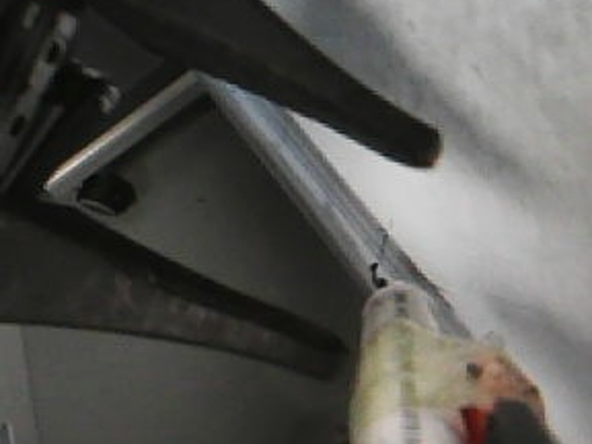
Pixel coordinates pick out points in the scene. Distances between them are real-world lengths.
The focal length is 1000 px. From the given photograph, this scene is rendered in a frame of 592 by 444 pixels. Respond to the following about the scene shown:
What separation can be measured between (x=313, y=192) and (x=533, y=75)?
0.097 metres

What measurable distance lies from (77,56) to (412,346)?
0.473ft

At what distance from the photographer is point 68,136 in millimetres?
216

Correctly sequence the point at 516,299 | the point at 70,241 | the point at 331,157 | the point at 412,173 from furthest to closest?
the point at 331,157 → the point at 412,173 → the point at 516,299 → the point at 70,241

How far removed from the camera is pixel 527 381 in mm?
126

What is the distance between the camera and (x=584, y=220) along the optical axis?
0.773 ft

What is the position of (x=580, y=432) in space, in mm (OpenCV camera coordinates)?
(73, 54, 253)

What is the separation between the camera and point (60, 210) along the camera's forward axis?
0.182m

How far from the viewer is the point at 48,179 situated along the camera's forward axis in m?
0.198

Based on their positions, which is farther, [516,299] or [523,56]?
[516,299]

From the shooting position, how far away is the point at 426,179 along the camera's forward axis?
0.910ft

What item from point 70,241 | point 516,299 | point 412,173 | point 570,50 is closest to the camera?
point 70,241

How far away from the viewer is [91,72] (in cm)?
23.4

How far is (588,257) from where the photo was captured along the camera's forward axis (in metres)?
0.237

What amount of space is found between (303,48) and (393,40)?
0.333 feet

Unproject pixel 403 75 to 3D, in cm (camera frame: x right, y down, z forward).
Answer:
(3.0, -4.1, 27.6)

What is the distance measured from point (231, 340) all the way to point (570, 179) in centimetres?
9.9

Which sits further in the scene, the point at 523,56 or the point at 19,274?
the point at 523,56

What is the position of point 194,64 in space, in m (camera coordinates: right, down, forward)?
(-0.018, -0.029, 0.187)

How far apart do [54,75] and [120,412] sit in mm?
1189

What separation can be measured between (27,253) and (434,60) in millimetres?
131

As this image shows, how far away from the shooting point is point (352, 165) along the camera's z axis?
0.303 meters

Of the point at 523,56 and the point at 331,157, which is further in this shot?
the point at 331,157
